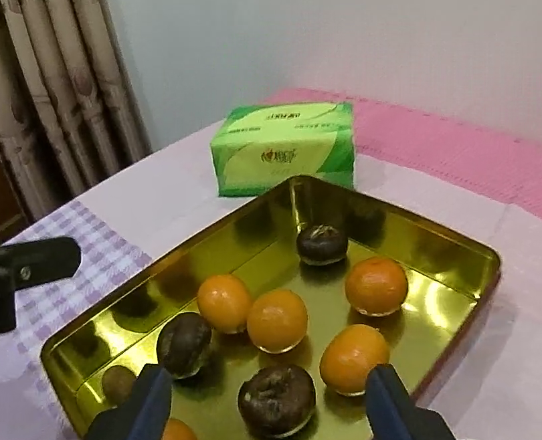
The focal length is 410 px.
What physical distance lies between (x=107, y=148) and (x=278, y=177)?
930 millimetres

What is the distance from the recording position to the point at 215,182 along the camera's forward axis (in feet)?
1.436

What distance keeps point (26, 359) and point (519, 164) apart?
506 millimetres

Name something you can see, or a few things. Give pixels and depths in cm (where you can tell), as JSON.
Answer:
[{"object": "curtain", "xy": [36, 47], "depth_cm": 90.6}, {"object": "tissue pack", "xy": [287, 150], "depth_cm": 36.5}, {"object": "tray", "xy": [471, 311]}]

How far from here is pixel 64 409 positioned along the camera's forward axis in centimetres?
17.3

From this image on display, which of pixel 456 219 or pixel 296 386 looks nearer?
pixel 296 386

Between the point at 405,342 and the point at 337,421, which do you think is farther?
the point at 405,342

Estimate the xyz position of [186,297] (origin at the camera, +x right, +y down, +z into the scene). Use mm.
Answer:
(-60, 54, 285)

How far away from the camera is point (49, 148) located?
41.25 inches

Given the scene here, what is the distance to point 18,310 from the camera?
12.49 inches

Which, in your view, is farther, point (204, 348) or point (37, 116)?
point (37, 116)

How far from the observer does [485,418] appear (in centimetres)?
18.3

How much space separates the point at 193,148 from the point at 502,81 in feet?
1.298

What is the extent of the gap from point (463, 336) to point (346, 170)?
21.3 centimetres

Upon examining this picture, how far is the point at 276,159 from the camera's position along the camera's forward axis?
372 mm

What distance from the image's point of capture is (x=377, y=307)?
0.778 ft

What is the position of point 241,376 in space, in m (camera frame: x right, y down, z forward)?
(-0.018, 0.093, 0.234)

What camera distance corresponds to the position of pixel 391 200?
362mm
